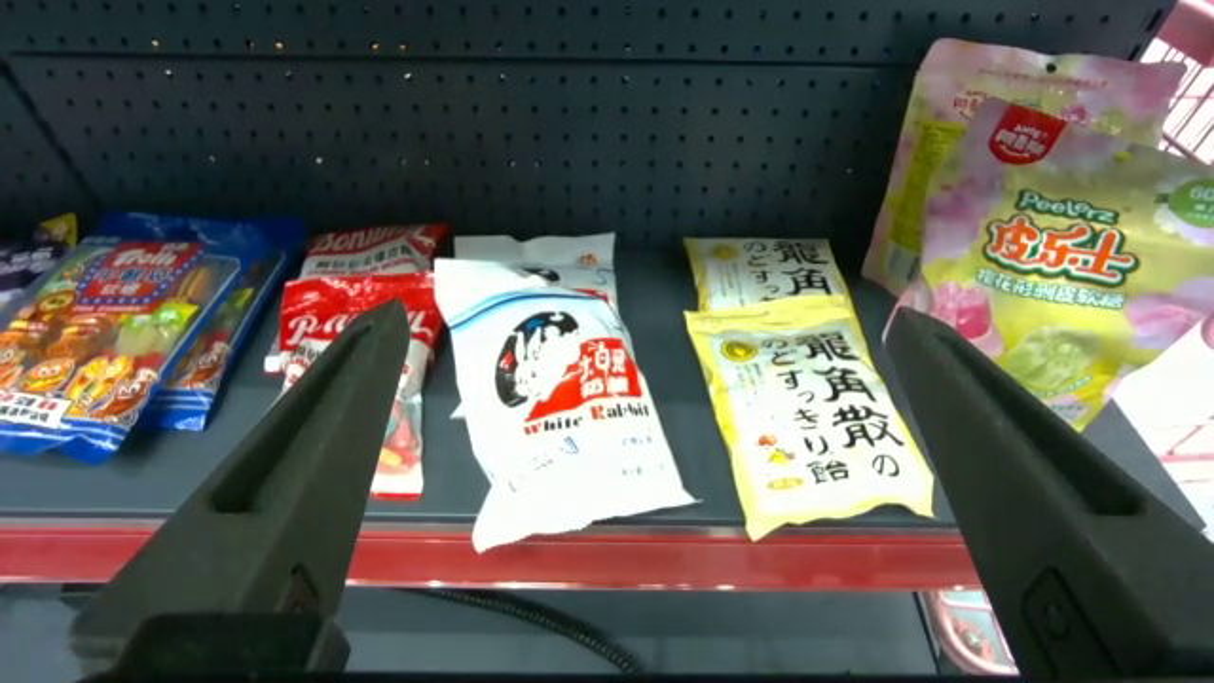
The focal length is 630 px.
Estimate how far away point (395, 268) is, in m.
0.453
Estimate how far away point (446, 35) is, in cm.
40.0
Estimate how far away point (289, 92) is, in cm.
43.0
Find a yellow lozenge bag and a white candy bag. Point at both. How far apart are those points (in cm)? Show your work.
Yellow lozenge bag: at (807, 410), depth ≈ 36.8 cm
White candy bag: at (560, 380), depth ≈ 35.6 cm
Difference in the image plane ≈ 14.6 cm
Depth difference = 36.8 − 35.6 = 1.2 cm
Straight-line distance = √(difference in the image plane² + depth difference²) = √(14.6² + 1.2²) = 14.6 cm
